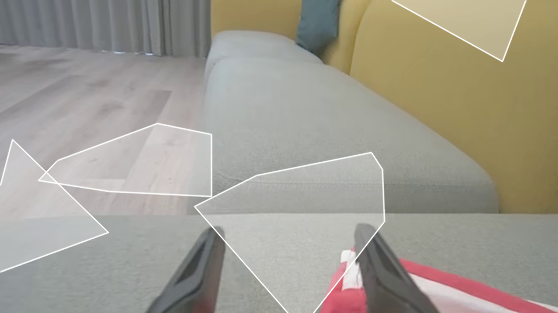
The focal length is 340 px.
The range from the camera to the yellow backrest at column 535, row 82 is 61 centimeters.
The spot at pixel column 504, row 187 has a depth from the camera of 64 centimeters.
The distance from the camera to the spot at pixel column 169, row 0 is 335 centimeters.
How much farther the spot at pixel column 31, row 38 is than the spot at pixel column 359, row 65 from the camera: 182 centimeters.
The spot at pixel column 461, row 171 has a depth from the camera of 61 centimeters.
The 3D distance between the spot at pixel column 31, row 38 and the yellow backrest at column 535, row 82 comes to 396 centimeters.
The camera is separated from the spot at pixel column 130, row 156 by 133 centimeters.
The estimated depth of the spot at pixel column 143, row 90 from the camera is 220 centimeters.
